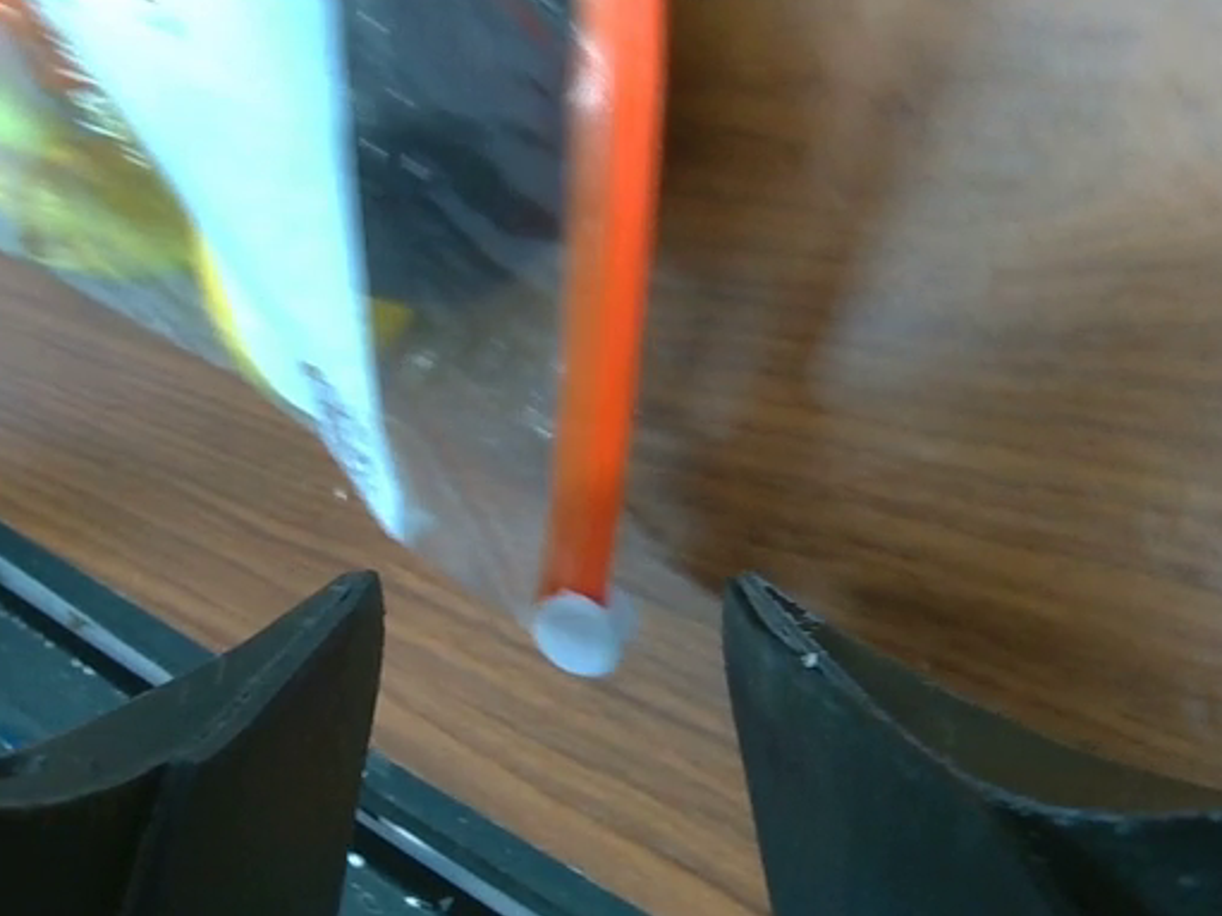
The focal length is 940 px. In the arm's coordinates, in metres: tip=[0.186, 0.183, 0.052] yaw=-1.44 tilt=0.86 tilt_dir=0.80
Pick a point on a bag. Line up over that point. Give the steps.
Bag: pixel (333, 132)
Spot straight below the gripper: (552, 587)
Error right in the image ≈ -0.006 m
Error up in the image ≈ 0.066 m
Image right, in the arm's axes = (cos(yaw), sin(yaw)) = (cos(-1.44), sin(-1.44)) = (0.130, -0.991)
Image up, in the arm's axes = (-sin(yaw), cos(yaw)) = (0.991, 0.130)
Move = error right × image right + error up × image up = -0.006 × (0.130, -0.991) + 0.066 × (0.991, 0.130) = (0.065, 0.015) m
New position = tip + move = (0.186, 0.183) + (0.065, 0.015) = (0.251, 0.198) m
Distance to move = √(0.065² + 0.015²) = 0.067 m
Already lined up (within 0.02 m)? 0.067 ≥ 0.02, so no
